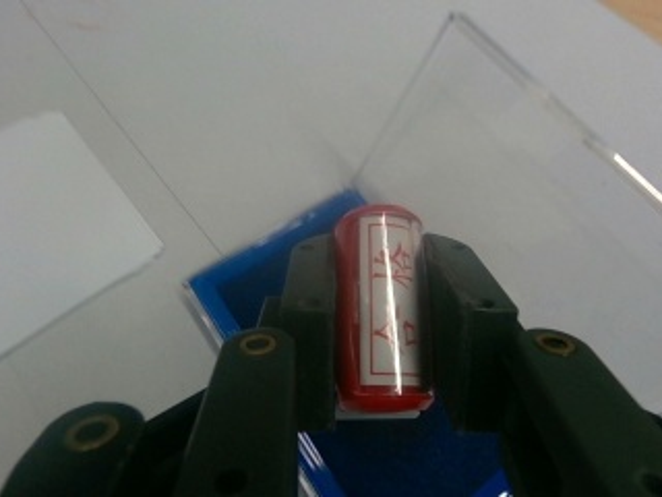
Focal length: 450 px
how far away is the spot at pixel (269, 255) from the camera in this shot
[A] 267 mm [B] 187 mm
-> B
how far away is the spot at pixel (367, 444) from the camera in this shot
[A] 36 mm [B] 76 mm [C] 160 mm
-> C
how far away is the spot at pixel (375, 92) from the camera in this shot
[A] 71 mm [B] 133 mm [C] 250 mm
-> C
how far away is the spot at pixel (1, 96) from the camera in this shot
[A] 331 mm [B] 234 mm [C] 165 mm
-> B
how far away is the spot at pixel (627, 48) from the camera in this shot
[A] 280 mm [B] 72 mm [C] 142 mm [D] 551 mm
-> A
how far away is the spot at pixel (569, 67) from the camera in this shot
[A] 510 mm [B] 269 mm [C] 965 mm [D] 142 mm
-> B
